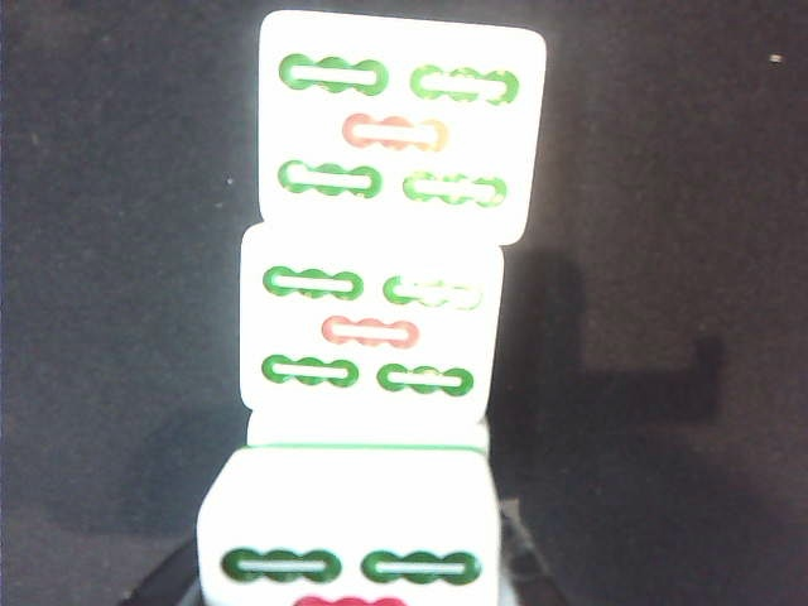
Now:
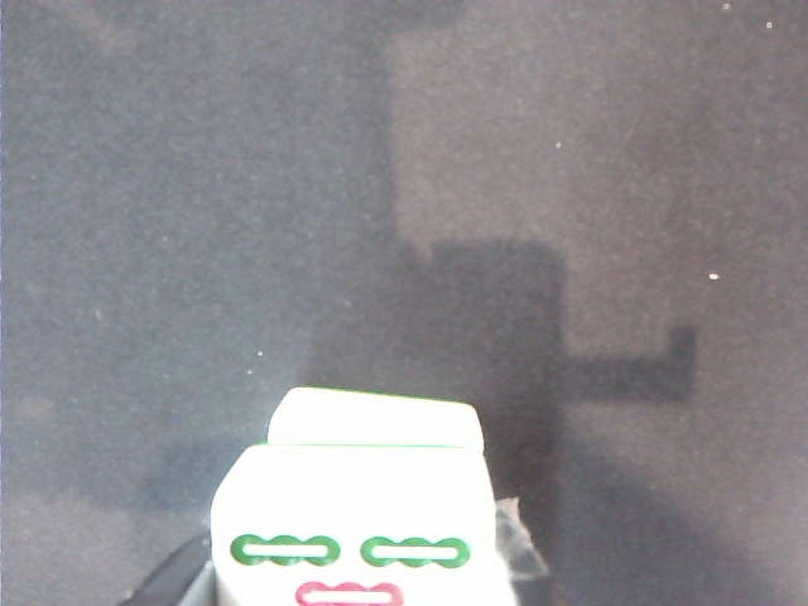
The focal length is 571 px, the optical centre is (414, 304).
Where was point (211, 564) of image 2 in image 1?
on the gripper
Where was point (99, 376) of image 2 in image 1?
[43, 218]
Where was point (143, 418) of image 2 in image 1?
[99, 267]
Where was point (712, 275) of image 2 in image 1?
[774, 57]
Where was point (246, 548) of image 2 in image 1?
moved
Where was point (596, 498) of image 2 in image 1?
[635, 341]
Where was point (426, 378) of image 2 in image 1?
hidden
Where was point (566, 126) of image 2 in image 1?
out of view
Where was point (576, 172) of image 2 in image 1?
out of view
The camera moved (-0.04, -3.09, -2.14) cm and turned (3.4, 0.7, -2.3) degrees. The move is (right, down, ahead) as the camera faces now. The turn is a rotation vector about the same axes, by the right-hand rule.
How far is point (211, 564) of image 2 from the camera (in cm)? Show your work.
Match in image 1: it moves with the camera, so can't triangulate
Estimated depth ≈ 8.3 cm
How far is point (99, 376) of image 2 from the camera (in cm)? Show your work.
Match in image 1: (43, 218)
Lens distortion: small
With the camera's turn undone = (43, 218) rotated by (-3.4, -0.7, 2.3) degrees = (39, 237)
Shift in y = 237 - 376 = -139 px
Pixels from centre = 237 - 304 = -67 px
Depth = (focal length * move down - pixels from centre * move ahead) / shift = (571 * (-3.09) - (-67) * (-2.14)) / (-139) = (-1764.39 - 143.38) / (-139) = -1907.77 / (-139) = 13.7 cm
